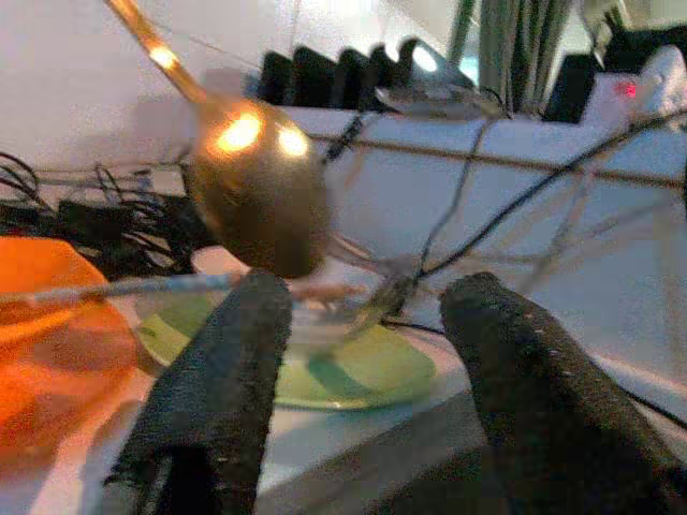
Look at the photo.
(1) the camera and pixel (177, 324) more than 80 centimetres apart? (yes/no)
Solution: No
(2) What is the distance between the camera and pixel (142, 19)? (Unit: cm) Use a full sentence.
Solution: Measured from the camera, pixel (142, 19) is 12.3 centimetres away.
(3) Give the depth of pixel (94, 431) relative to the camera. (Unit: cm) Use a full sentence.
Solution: The distance between the lens and pixel (94, 431) is 21.9 centimetres.
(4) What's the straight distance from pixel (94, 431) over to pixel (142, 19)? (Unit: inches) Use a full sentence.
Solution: Taking depth into account, pixel (94, 431) and pixel (142, 19) are 7.8 inches apart.
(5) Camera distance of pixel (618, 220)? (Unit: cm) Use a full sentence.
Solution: The depth of pixel (618, 220) is 36.1 centimetres.
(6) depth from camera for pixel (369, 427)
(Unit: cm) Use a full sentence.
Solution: Pixel (369, 427) appears at a camera distance of 27.5 centimetres.
